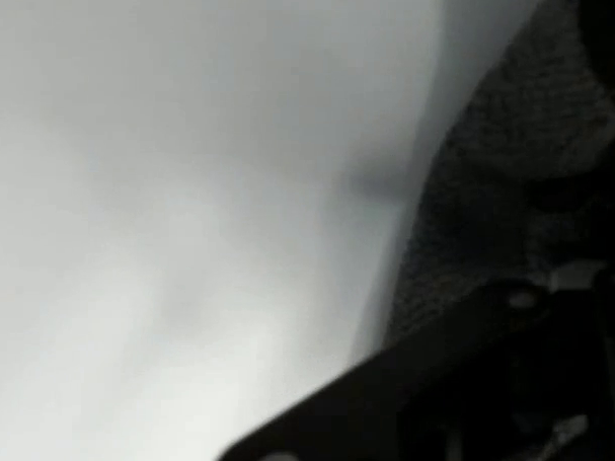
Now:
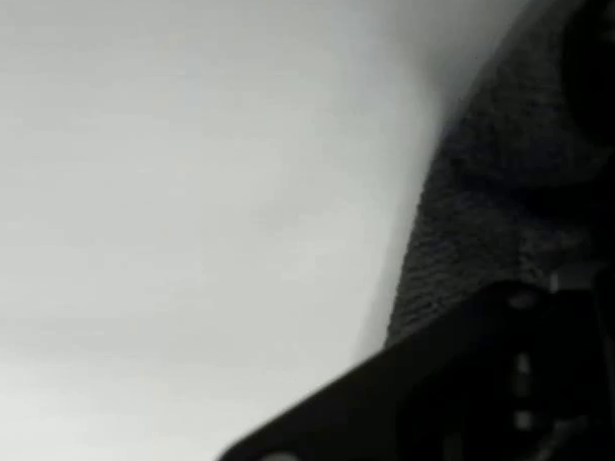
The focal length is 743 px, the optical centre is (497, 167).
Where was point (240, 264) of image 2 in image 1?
out of view
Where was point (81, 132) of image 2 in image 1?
out of view
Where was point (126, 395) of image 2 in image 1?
out of view
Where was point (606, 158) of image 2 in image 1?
moved
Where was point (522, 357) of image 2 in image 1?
on the gripper
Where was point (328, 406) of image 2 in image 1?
on the gripper
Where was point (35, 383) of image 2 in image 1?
out of view
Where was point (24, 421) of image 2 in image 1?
out of view
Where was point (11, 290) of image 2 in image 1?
out of view
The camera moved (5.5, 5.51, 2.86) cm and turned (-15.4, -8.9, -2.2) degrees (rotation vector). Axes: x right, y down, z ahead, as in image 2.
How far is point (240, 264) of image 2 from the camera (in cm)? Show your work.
Match in image 1: out of view, so can't triangulate
Estimated depth: about 18.0 cm
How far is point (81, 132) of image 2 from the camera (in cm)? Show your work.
Match in image 1: out of view, so can't triangulate
Estimated depth: about 16.7 cm
